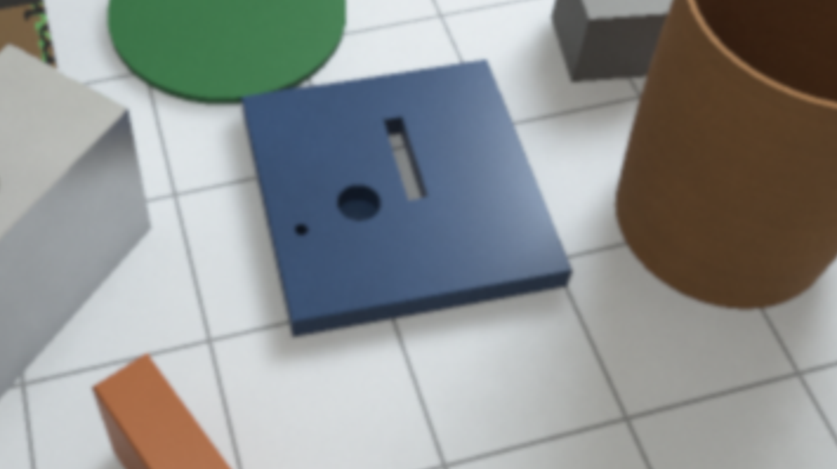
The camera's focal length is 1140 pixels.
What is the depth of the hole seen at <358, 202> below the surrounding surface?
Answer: 0.9 cm
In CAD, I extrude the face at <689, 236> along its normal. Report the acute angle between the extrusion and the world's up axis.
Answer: 87 degrees
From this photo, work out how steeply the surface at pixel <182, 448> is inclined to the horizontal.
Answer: 0 degrees
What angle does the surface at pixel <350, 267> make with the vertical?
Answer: 90 degrees
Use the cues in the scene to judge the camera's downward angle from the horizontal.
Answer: 56 degrees
